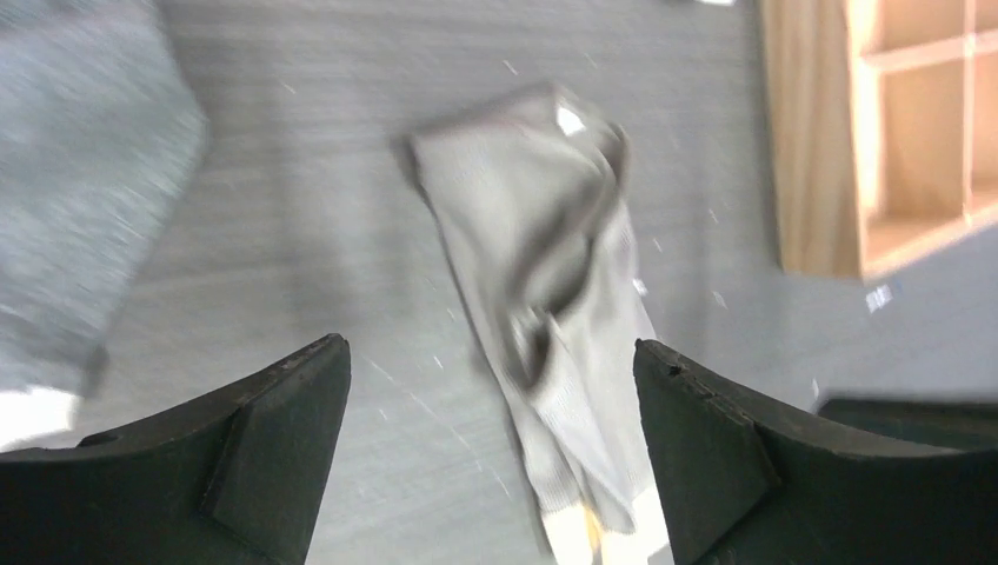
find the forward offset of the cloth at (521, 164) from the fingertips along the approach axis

0.112 m.

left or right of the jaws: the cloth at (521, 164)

Right.

